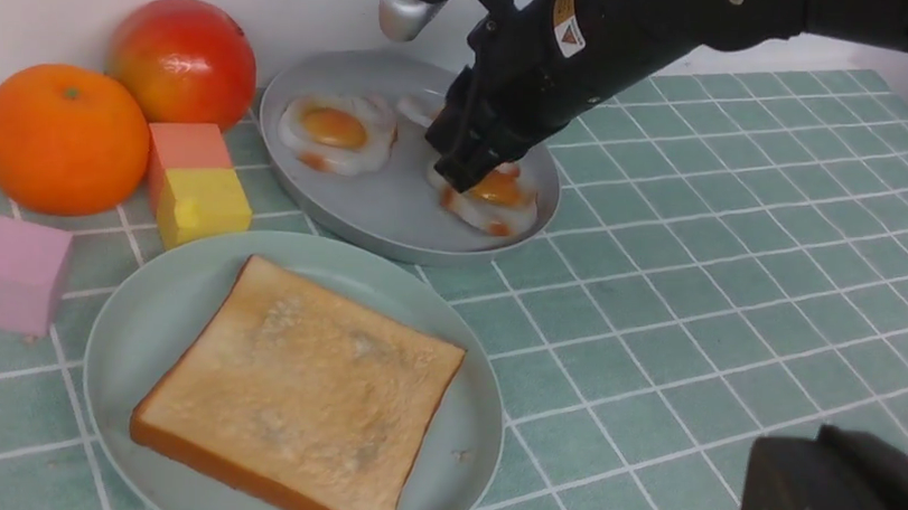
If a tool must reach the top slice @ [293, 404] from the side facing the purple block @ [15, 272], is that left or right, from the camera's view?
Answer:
left
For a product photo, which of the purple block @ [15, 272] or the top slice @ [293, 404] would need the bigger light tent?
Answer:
the top slice
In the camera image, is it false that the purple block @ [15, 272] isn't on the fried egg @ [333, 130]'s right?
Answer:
no
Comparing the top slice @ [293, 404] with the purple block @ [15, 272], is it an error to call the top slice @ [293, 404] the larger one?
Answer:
no
